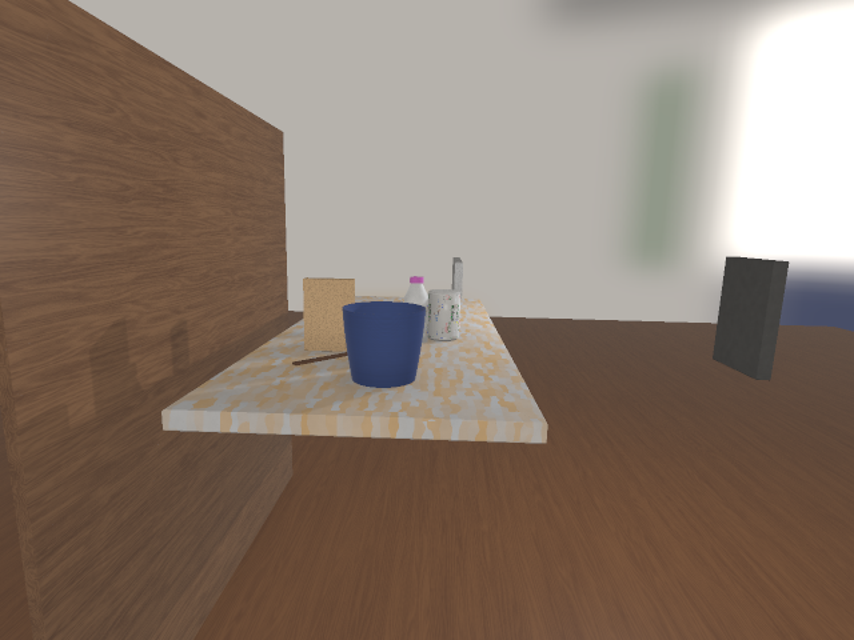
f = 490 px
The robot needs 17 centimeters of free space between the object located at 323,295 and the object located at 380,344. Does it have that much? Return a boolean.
false
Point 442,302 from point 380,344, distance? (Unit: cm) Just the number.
36
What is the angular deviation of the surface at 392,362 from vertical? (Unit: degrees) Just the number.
8
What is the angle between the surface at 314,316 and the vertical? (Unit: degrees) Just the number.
0
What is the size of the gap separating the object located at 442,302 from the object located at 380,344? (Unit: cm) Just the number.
23
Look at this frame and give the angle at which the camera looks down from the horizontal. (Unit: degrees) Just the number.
11
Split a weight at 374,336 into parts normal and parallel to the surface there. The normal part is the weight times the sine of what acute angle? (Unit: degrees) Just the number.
6
